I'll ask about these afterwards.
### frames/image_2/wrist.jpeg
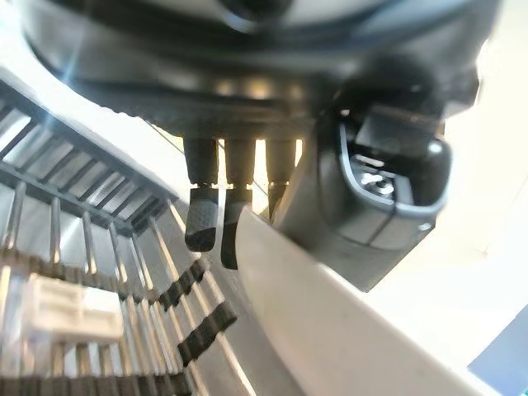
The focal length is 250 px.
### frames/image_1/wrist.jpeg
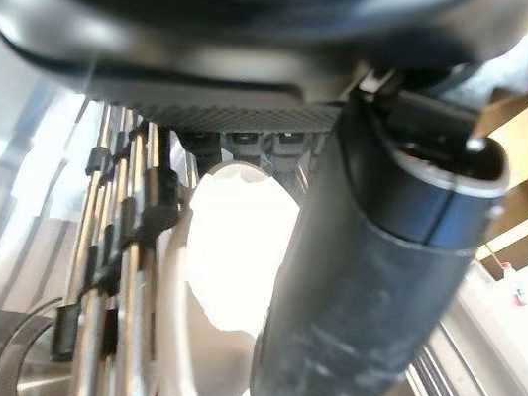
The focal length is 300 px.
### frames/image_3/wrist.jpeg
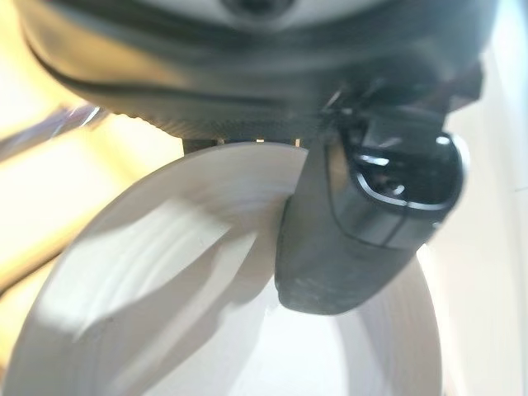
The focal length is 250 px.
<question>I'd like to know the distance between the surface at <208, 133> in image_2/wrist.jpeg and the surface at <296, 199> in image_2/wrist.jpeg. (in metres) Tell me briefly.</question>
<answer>Estimated: 0.04 m.</answer>
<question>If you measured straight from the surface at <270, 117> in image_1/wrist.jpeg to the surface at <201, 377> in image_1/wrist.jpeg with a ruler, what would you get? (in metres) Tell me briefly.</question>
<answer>~0.09 m</answer>
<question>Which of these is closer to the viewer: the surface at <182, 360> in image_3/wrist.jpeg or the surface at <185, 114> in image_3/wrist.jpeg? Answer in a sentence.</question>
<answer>The closer one is the surface at <185, 114> in image_3/wrist.jpeg.</answer>
